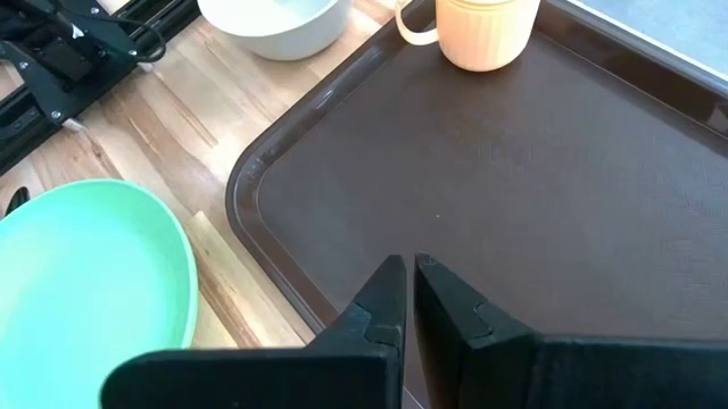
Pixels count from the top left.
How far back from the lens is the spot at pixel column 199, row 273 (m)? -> The camera is 0.334m from the spot at pixel column 199, row 273.
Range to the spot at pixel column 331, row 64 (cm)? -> Estimated at 38.9cm.
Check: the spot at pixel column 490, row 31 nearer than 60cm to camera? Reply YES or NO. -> YES
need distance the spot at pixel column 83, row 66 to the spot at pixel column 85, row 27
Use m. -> Roughly 0.041m in a straight line.
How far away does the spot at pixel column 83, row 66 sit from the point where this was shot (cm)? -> Its depth is about 40.6cm.
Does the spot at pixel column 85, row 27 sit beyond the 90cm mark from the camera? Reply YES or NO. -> NO
